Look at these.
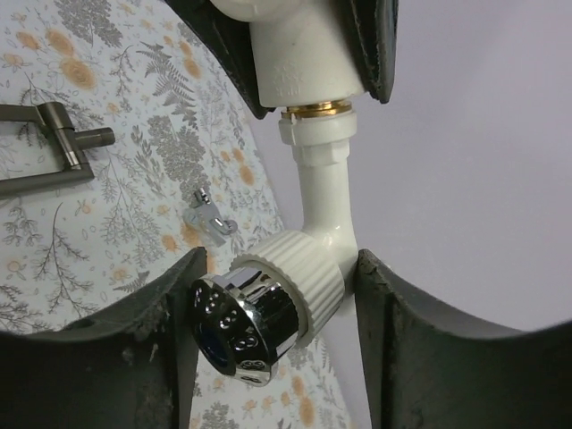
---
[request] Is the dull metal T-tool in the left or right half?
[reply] Left
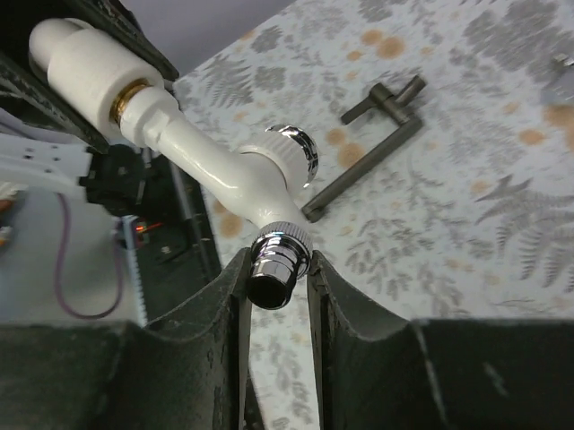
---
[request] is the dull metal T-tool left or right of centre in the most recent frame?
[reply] Right
